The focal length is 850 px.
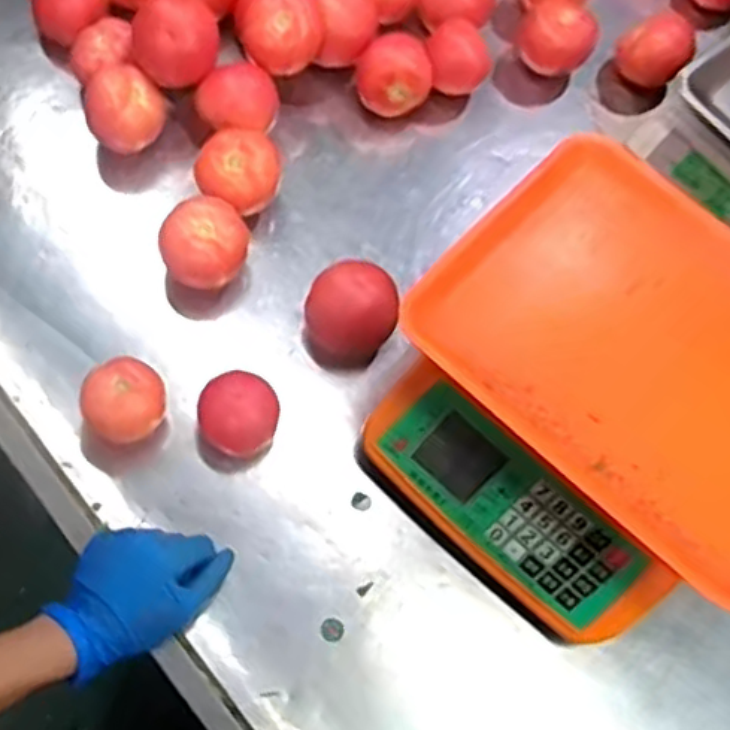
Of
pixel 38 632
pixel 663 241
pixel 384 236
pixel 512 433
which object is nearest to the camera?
pixel 38 632

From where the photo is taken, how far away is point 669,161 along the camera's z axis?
0.746 meters

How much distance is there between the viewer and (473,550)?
2.072 ft

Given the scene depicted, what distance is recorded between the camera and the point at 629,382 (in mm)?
614

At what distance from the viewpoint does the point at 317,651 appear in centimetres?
60.7

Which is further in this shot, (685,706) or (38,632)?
(685,706)

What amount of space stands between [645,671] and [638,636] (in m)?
0.024

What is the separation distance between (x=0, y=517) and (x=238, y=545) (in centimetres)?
89.4

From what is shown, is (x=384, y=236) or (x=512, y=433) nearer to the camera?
(x=512, y=433)

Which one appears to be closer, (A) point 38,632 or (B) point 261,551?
(A) point 38,632

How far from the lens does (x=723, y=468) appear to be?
596 millimetres

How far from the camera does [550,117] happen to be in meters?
0.833

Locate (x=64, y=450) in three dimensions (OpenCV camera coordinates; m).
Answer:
(-0.234, 0.066, 0.630)

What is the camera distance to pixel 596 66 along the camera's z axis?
2.847 ft

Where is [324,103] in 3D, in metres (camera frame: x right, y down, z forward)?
(-0.042, -0.245, 0.821)

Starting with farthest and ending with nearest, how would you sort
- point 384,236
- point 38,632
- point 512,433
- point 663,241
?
point 384,236, point 663,241, point 512,433, point 38,632

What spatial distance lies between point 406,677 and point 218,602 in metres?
0.146

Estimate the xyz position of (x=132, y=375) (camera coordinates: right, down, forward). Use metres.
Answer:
(-0.174, 0.008, 0.612)

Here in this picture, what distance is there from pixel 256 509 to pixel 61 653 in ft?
0.608

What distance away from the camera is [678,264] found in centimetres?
65.5

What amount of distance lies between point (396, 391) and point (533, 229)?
0.151 metres

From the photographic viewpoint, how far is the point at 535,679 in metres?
0.627

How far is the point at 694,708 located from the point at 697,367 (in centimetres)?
24.1
